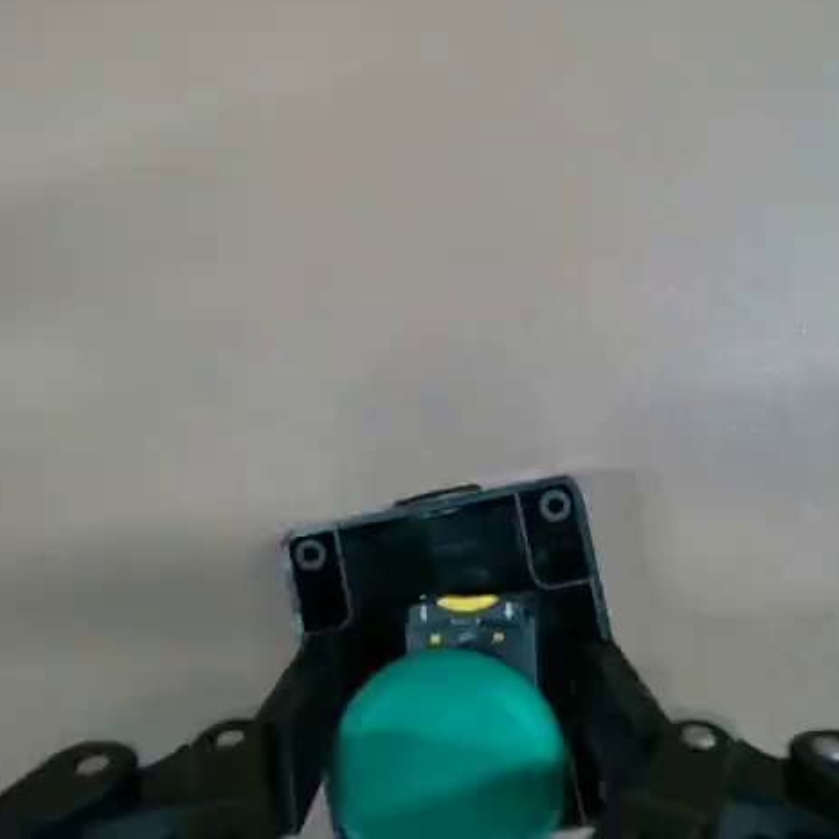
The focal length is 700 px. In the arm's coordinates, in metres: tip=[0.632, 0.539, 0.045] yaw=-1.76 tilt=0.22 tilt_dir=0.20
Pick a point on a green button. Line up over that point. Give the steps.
Green button: at (447, 749)
Going straight down, the gripper lands at: (470, 654)
Offset right in the image: about 0.002 m
Offset up in the image: about -0.008 m
Image right, in the arm's axes = (cos(yaw), sin(yaw)) = (cos(-1.76), sin(-1.76)) = (-0.188, -0.982)
Image up, in the arm's axes = (-sin(yaw), cos(yaw)) = (0.982, -0.188)
Move = offset right * image right + offset up * image up = 0.002 * (-0.188, -0.982) + (-0.008) * (0.982, -0.188) = (-0.008, 0.000) m
Goal = tip + move = (0.632, 0.539) + (-0.008, 0.000) = (0.624, 0.539) m
Distance to move = sqrt((-0.008)^2 + 0.000^2) = 0.008 m
Lined up already (within 0.02 m)? 0.008 < 0.02, so yes
